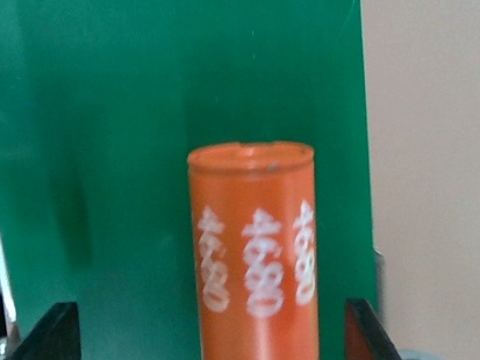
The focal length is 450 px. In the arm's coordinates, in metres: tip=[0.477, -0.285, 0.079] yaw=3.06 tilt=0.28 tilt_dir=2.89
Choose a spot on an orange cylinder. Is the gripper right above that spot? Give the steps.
Orange cylinder: at (255, 267)
Where the gripper would land: (214, 311)
Gap right in the picture ~ 0.009 m
Gap up in the picture ~ 0.025 m
Picture right, in the arm's axes = (cos(yaw), sin(yaw)) = (cos(3.06), sin(3.06)) = (-0.997, 0.082)
Picture up, in the arm's axes = (-sin(yaw), cos(yaw)) = (-0.082, -0.997)
Move = gap right * picture right + gap up * picture up = 0.009 * (-0.997, 0.082) + 0.025 * (-0.082, -0.997) = (-0.011, -0.024) m
New position = tip + move = (0.477, -0.285) + (-0.011, -0.024) = (0.466, -0.309) m
Distance to move = sqrt((-0.011)**2 + (-0.024)**2) = 0.026 m
Lined up (within 0.02 m)? 0.026 >= 0.02, so no
